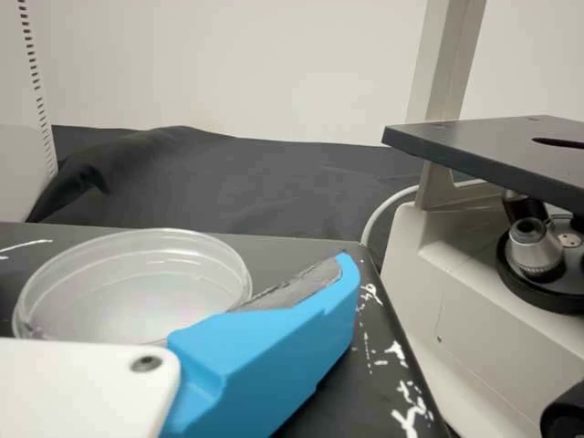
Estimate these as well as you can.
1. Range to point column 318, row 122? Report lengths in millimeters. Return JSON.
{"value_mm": 1176}
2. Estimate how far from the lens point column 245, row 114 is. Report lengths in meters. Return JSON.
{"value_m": 1.190}
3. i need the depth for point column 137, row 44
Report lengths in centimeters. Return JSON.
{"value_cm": 113.5}
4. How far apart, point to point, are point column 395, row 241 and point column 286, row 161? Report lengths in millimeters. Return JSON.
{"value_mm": 633}
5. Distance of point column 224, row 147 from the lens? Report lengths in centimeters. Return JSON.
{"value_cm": 100.3}
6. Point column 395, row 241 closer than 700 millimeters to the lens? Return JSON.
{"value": true}
